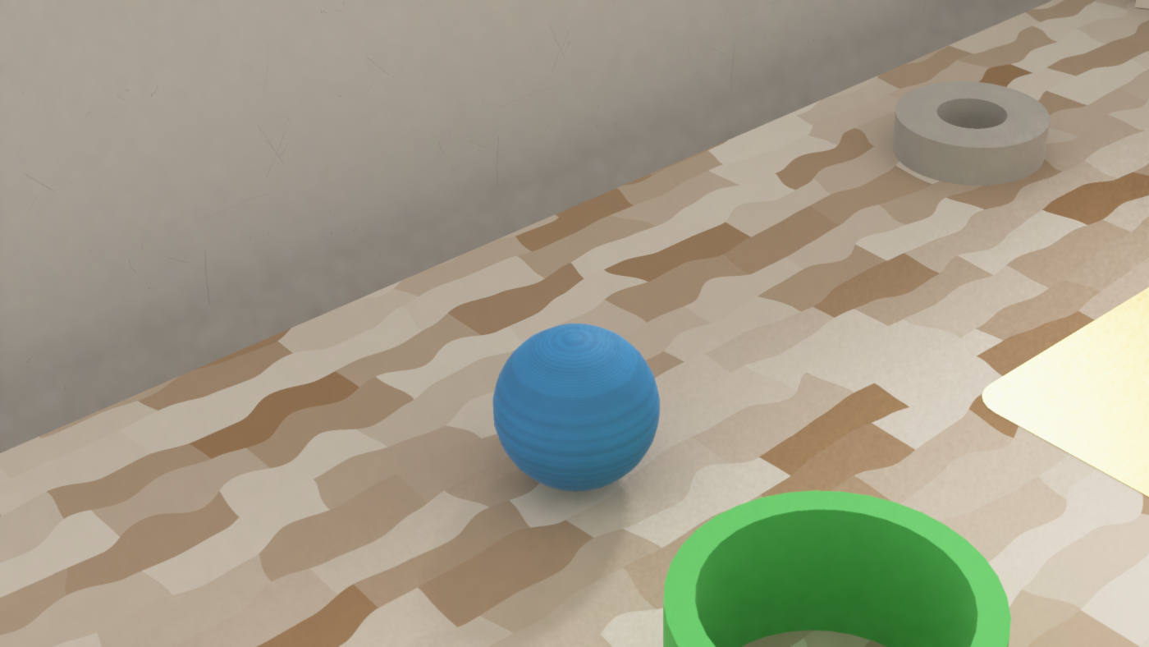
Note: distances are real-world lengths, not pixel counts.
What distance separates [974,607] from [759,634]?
7.7cm

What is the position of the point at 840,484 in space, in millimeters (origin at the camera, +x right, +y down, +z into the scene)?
(91, 55, 561)

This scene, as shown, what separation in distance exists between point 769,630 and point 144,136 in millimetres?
319

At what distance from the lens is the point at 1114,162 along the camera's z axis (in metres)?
0.752

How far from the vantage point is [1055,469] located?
1.854 ft

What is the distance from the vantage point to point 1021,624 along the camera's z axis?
0.502 metres

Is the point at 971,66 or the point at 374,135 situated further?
the point at 971,66

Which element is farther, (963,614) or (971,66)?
(971,66)

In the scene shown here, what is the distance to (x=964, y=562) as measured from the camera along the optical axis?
455 mm

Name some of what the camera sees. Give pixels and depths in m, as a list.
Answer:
- ball [576,407]: 0.526 m

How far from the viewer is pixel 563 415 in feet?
1.727

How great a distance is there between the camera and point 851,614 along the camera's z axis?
49.6cm

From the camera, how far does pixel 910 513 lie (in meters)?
0.473

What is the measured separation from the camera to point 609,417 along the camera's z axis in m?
0.528

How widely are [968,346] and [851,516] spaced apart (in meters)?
0.176

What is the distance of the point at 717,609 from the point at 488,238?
0.347 meters

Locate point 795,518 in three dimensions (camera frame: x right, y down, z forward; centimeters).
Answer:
(6.5, 5.7, 47.7)

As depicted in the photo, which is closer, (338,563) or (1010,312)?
(338,563)
